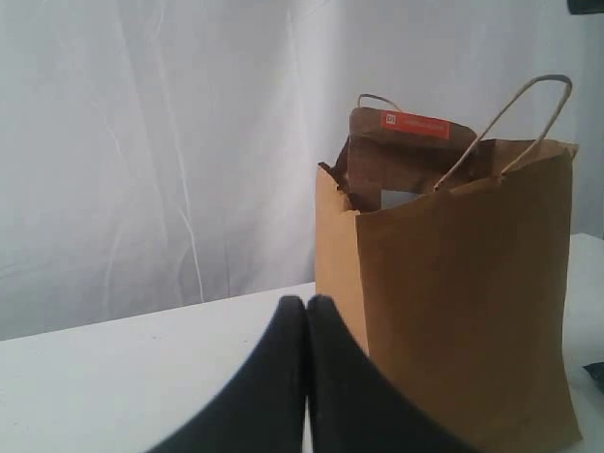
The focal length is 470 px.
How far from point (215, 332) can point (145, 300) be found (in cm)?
19.8

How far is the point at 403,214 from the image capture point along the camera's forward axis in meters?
0.253

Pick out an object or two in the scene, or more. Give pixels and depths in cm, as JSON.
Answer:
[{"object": "bag", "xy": [465, 302], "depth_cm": 29.9}]

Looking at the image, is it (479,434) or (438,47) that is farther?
(438,47)

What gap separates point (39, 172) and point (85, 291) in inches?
7.76

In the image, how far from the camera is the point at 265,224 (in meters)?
0.804

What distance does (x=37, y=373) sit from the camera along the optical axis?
22.99 inches

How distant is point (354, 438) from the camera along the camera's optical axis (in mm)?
64

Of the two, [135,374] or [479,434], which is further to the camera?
[135,374]

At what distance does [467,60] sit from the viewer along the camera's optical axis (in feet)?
2.649

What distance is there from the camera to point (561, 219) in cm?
31.1

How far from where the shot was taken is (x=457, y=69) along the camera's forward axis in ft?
2.653

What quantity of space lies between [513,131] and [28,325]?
88.4cm

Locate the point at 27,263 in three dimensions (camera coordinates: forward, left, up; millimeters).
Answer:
(719, 409, -55)

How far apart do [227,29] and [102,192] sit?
0.306m

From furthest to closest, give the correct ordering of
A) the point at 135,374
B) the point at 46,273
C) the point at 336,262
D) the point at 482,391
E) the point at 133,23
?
1. the point at 46,273
2. the point at 133,23
3. the point at 135,374
4. the point at 482,391
5. the point at 336,262

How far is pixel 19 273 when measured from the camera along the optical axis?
72.1 cm

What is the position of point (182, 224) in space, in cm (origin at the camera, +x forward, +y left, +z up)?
(76.5, 19.2, 0.4)
